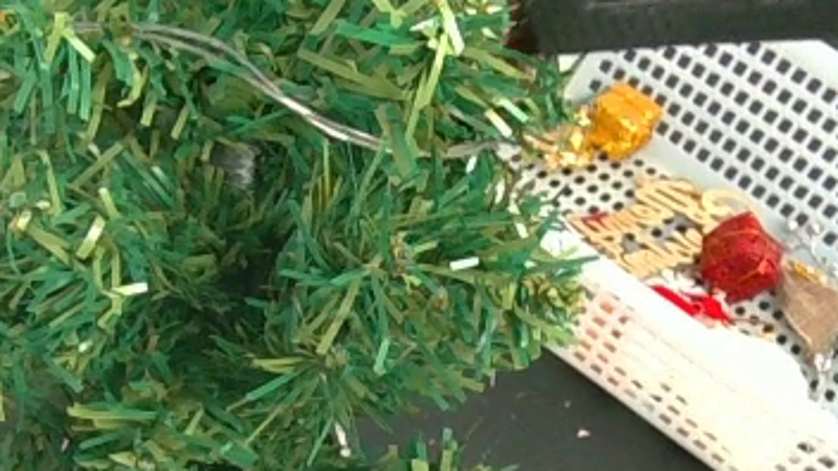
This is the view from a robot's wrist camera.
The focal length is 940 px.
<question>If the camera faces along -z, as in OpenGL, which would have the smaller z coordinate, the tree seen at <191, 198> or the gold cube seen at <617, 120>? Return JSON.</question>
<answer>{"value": "the gold cube"}</answer>
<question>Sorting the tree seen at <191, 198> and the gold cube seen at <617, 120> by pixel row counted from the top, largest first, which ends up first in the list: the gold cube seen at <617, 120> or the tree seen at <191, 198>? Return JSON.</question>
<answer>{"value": "the tree"}</answer>
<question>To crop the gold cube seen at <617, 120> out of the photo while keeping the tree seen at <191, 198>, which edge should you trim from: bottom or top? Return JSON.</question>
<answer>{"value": "top"}</answer>
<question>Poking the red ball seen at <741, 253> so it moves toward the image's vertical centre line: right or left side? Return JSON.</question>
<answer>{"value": "right"}</answer>
